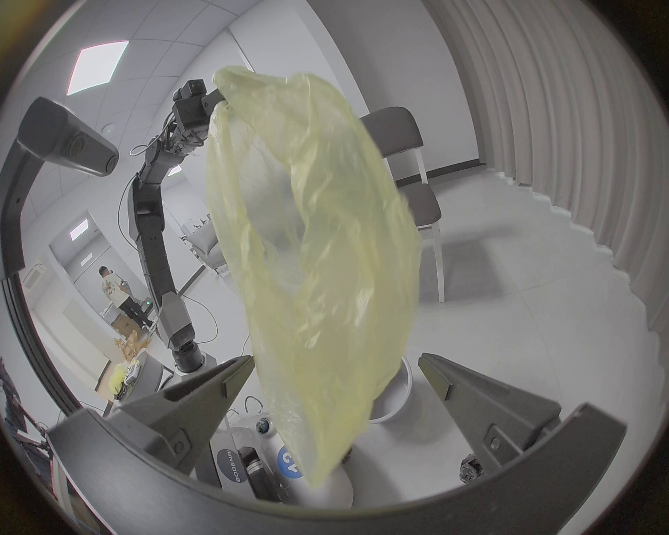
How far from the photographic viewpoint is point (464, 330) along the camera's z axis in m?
0.587

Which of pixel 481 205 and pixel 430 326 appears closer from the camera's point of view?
pixel 430 326

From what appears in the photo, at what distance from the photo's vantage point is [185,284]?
2877mm

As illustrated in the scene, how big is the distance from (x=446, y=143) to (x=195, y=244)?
3.453 m

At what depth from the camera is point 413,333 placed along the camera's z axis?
0.690m

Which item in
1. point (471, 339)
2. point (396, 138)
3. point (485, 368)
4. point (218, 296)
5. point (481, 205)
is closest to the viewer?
point (485, 368)

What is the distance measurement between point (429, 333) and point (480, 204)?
3.704 ft

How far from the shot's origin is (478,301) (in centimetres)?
63.4

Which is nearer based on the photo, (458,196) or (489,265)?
(489,265)

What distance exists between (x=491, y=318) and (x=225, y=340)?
67.16 inches

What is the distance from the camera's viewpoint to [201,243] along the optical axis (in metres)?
2.155

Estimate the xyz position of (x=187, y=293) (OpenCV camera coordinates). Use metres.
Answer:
(-2.690, 0.452, 2.715)

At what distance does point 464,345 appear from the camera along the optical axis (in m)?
0.548

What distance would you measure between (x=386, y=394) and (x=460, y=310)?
45.4cm

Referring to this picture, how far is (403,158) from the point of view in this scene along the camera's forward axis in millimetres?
1790

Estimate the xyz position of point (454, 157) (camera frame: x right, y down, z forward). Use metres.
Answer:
(1.382, -1.265, 1.617)

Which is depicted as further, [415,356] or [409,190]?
[409,190]

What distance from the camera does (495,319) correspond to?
21.38 inches

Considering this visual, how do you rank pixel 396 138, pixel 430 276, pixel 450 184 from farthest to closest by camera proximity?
pixel 450 184
pixel 430 276
pixel 396 138

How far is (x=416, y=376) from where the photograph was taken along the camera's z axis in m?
0.558

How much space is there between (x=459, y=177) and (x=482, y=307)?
1686 mm

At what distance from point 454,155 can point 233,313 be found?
2.868 meters

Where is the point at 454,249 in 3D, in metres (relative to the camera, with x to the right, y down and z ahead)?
(0.695, -0.109, 0.917)
